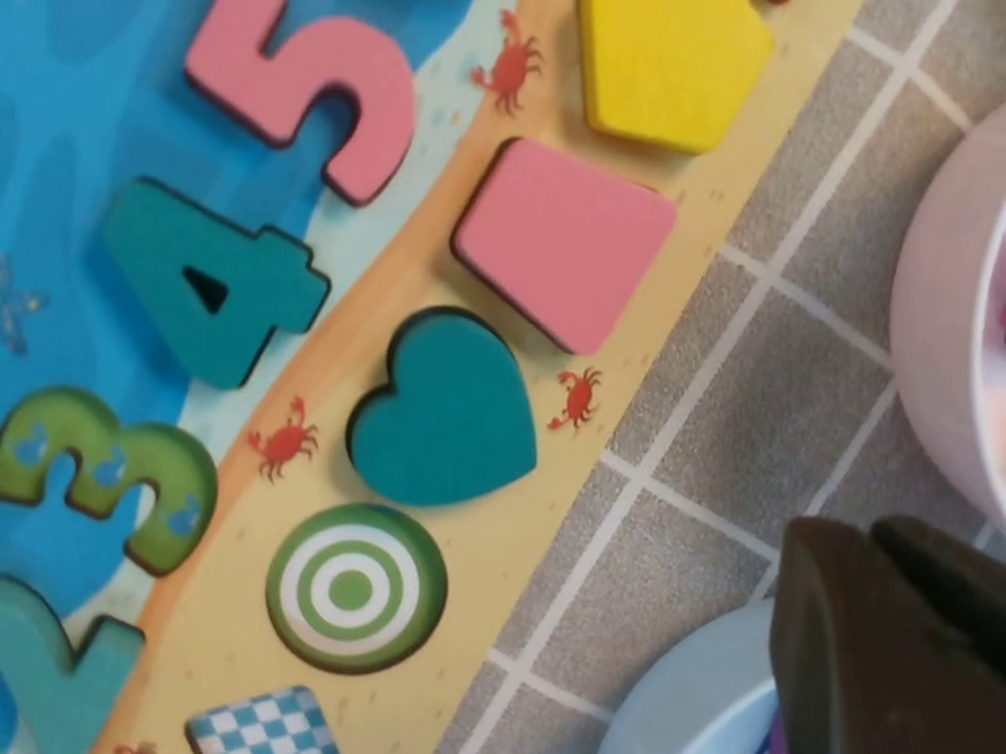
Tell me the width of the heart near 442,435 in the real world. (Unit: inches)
1.3 inches
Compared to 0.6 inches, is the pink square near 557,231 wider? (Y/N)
Y
